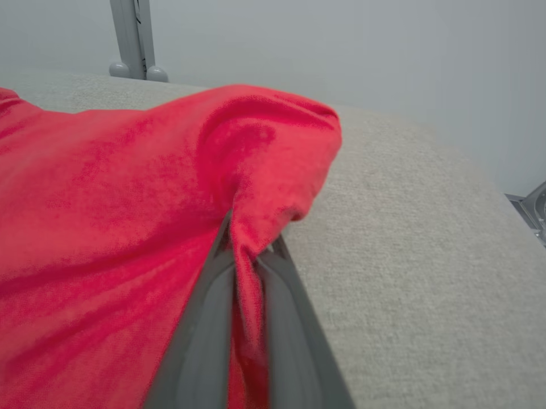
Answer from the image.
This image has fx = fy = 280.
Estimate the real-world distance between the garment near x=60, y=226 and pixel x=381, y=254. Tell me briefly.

Around 16.7 cm, point to point.

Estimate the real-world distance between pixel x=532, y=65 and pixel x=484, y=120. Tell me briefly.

Around 12.2 cm, point to point.

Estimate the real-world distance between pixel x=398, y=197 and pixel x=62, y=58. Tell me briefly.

Around 61.4 cm, point to point.

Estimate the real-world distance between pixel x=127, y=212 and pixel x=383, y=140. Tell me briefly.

Around 22.9 cm, point to point.

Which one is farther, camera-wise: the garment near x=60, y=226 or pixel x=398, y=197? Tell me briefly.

Pixel x=398, y=197.

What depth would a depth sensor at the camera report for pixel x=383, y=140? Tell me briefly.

26.4 cm or so.

